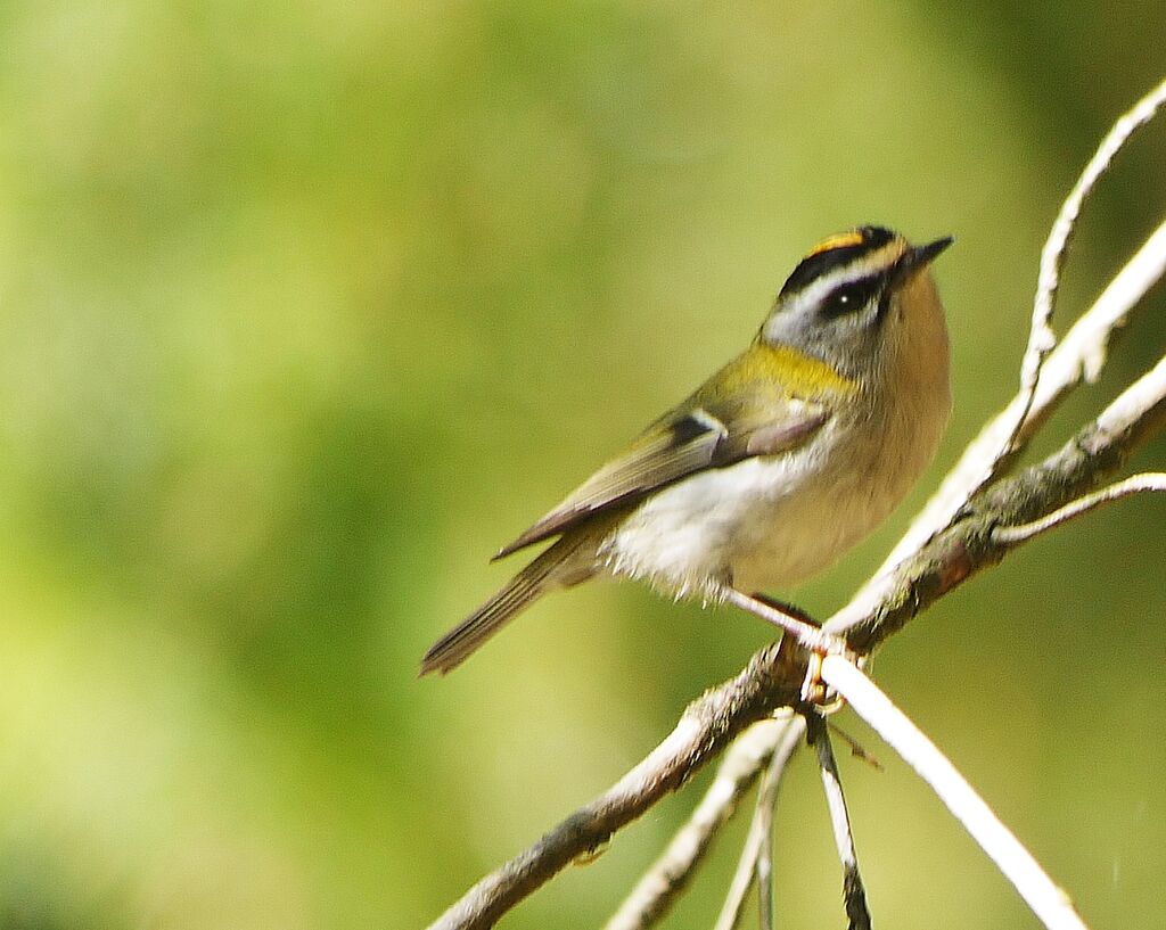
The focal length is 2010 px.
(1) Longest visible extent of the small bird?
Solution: About 8.9 centimetres.
